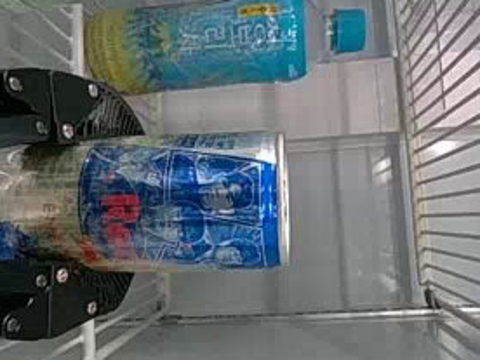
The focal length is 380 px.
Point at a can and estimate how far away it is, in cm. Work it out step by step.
Pixel: (160, 202)
Opposite edges: (114, 140), (118, 270)
Size in pixels = √((118 − 114)² + (270 − 140)²) = 130 px
True size ≈ 5.0 cm
Distance from the camera = focal length × true size / size in pixels = 380 × 5.0 / 130 = 14.6 cm
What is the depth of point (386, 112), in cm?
41.2
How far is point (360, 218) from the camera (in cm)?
41.9
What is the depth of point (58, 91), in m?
0.131
